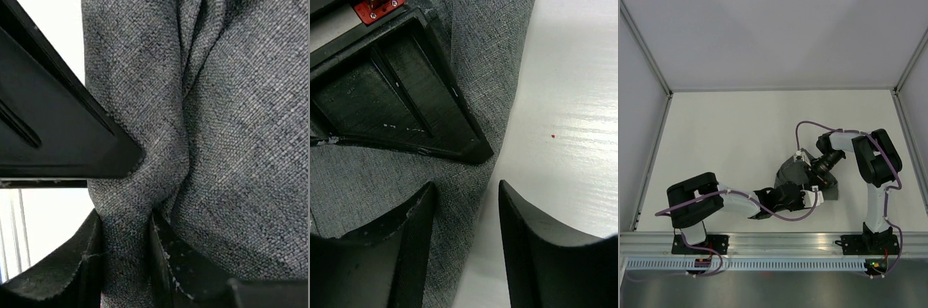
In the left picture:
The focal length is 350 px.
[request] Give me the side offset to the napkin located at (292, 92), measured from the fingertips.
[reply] 5.0 centimetres right.
